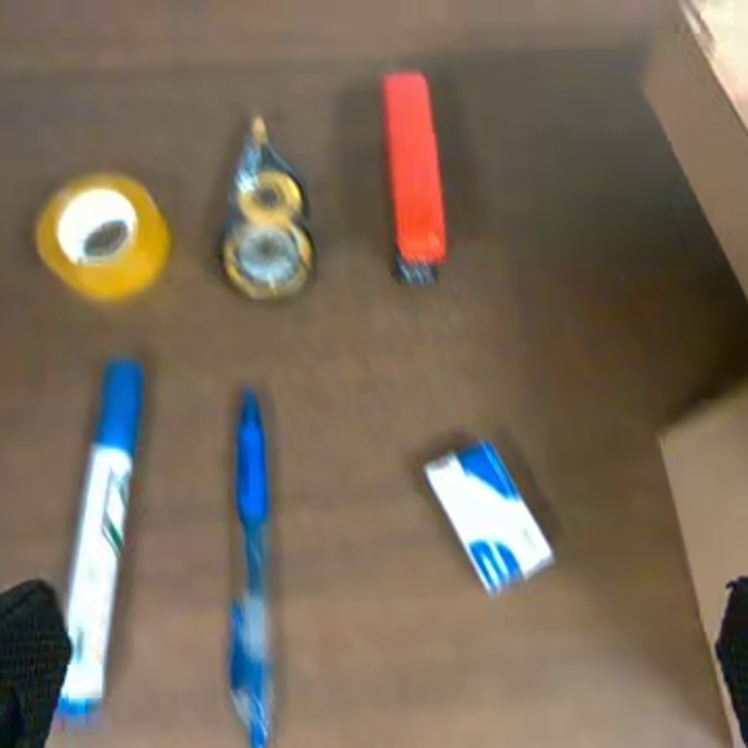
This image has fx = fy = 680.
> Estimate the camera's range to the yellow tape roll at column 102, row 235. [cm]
The camera sees the yellow tape roll at column 102, row 235 at a depth of 31.8 cm.
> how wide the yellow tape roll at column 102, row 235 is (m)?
The width of the yellow tape roll at column 102, row 235 is 0.057 m.
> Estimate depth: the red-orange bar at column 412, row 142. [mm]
From the viewpoint of this photo, the red-orange bar at column 412, row 142 is 310 mm away.
